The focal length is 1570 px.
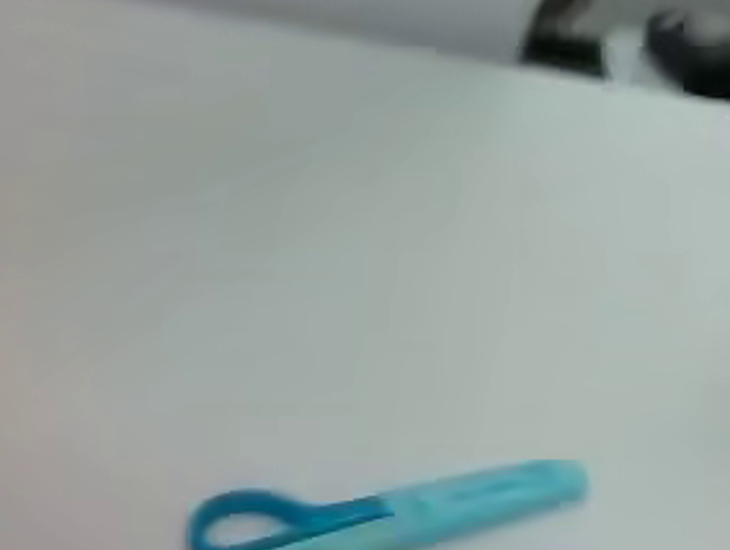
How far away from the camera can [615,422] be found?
0.499 metres

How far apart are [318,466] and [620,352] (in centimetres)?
13.4

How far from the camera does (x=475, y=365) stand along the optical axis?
20.31 inches

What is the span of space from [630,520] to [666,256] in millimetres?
177

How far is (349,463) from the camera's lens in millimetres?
457

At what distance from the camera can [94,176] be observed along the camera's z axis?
597 mm

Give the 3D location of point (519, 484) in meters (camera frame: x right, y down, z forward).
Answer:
(0.044, 0.060, 0.449)

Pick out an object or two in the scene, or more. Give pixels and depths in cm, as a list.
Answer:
- blue scissors (375, 525): 42.1 cm

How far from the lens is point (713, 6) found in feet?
8.448

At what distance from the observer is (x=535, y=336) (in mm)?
539

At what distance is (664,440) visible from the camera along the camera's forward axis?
0.494 meters

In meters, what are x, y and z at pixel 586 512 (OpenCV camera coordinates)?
(0.064, 0.068, 0.455)

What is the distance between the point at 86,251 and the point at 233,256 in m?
0.052

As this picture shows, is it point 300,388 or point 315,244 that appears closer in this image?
point 300,388

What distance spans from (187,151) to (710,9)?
2086 millimetres

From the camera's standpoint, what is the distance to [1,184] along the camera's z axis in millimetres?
580

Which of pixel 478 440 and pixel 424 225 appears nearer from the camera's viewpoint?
pixel 478 440
